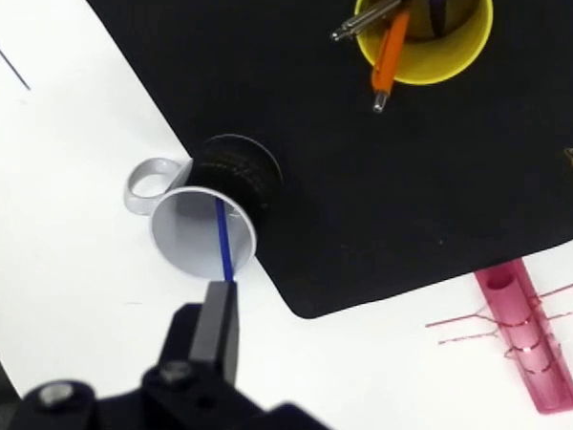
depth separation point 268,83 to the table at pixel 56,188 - 11.3 cm
